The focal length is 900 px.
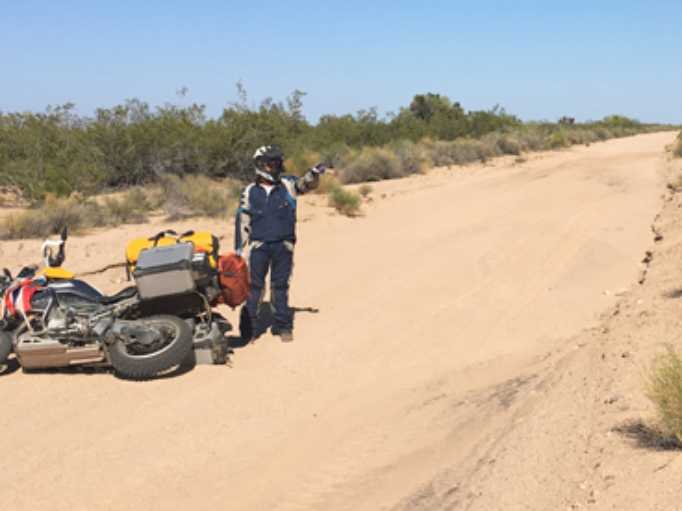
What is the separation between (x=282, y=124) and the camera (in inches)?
1241

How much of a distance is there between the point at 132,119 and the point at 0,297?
63.3ft

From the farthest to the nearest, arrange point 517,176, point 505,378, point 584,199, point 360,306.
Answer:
point 517,176 → point 584,199 → point 360,306 → point 505,378

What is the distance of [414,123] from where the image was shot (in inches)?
1701

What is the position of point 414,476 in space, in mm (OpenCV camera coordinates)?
(523, 1581, 6323)

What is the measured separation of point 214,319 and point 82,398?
5.98 feet

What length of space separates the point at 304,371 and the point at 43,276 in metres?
2.55

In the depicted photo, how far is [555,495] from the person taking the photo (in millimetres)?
5433

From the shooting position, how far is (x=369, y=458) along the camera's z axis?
6713 mm

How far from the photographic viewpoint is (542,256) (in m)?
14.6

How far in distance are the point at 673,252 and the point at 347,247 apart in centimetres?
554

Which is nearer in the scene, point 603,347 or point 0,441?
point 0,441

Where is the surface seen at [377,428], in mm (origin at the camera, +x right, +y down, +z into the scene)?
(302, 1426, 7347)

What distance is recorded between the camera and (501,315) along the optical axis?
10.9m

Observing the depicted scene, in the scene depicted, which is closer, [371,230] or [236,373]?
[236,373]

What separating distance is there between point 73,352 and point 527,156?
118 ft

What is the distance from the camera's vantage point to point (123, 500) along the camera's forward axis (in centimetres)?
607

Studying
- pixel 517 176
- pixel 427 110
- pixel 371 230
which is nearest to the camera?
pixel 371 230

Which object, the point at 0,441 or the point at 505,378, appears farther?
the point at 505,378

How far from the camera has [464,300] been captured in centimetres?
1163

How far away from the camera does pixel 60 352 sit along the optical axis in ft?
27.3

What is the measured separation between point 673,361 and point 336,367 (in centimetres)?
414

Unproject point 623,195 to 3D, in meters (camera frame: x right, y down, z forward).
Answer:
(7.64, -1.65, 23.64)
